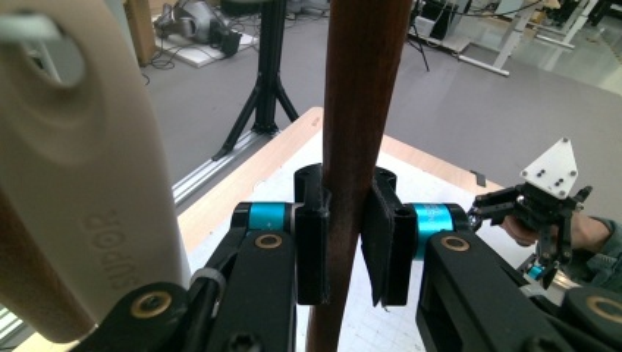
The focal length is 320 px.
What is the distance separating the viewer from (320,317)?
0.133 meters

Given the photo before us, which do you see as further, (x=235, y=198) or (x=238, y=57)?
(x=238, y=57)

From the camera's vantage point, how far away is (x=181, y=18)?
226.5cm

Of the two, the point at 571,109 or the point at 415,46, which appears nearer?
the point at 571,109

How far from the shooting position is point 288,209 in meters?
0.085

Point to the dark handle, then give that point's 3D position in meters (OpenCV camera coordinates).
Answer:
[360, 110], at (0.011, -0.015, 0.073)

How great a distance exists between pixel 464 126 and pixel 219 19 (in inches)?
76.43

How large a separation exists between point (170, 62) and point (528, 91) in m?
3.059

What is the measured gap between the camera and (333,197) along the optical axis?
0.090m

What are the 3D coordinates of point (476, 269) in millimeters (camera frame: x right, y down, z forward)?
(33, 19, 63)

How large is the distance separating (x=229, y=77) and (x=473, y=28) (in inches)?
135.27

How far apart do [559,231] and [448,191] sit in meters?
0.277

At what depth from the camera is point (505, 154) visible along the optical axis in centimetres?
203.4

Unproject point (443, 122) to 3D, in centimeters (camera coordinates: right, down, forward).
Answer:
(91.9, -36.9, 220.4)

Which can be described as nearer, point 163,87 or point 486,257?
point 486,257

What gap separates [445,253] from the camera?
68 mm

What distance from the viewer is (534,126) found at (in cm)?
241.0

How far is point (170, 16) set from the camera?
2320 mm
